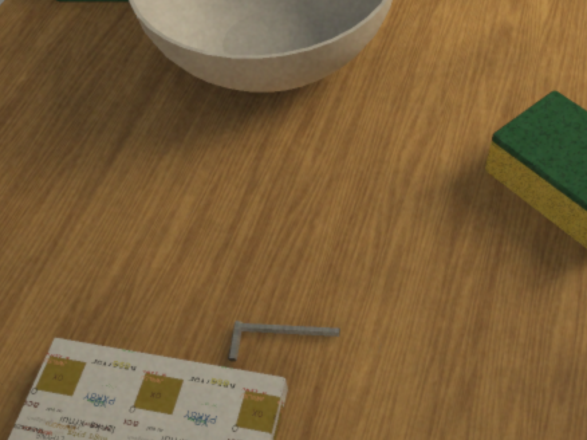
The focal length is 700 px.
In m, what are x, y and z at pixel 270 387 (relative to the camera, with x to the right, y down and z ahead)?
(-0.013, 0.093, 0.384)

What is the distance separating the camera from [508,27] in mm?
573

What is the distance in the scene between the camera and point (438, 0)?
1.965 ft

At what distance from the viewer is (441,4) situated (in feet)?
1.954

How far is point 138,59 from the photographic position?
0.580 metres

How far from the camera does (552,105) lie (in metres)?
0.468

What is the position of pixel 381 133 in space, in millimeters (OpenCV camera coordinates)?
(65, -64, 513)

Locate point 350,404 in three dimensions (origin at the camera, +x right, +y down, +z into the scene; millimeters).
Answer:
(33, 105, 392)

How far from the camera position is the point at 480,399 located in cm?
38.8

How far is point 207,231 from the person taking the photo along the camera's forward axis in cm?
47.2

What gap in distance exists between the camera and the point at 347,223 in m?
0.467

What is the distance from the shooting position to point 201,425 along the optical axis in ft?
1.228
